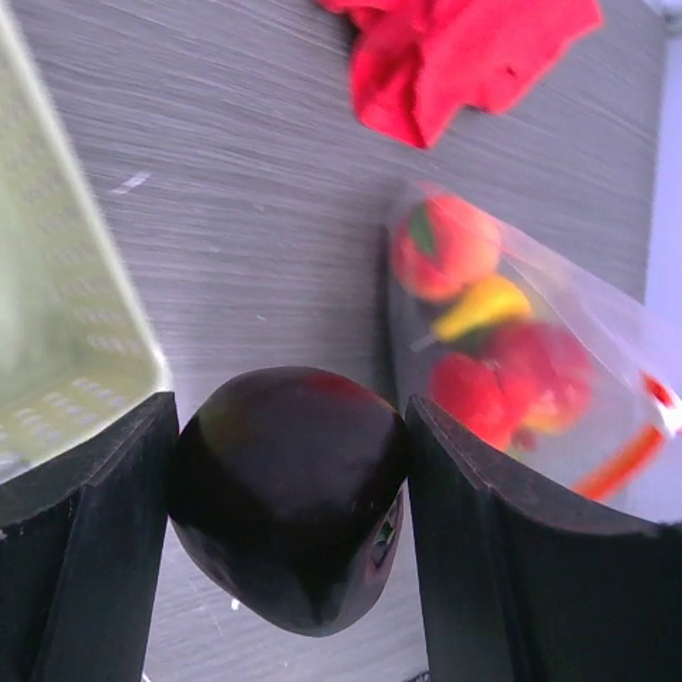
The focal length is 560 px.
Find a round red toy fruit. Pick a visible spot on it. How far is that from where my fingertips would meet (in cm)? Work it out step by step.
Where the fingertips would meet: at (286, 406), depth: about 14.9 cm
Round red toy fruit: at (446, 242), depth: about 36.2 cm
Forward = object depth - fingertip depth = 36.2 - 14.9 = 21.3 cm
Right of the fingertips: about 10.1 cm
Down from the fingertips: about -8.3 cm
Total distance = sqrt(forward^2 + right^2 + down^2) = sqrt(21.3^2 + 10.1^2 + (-8.3)^2) = 25.0 cm
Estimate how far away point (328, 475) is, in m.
0.115
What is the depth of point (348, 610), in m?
0.123
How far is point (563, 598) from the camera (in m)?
0.059
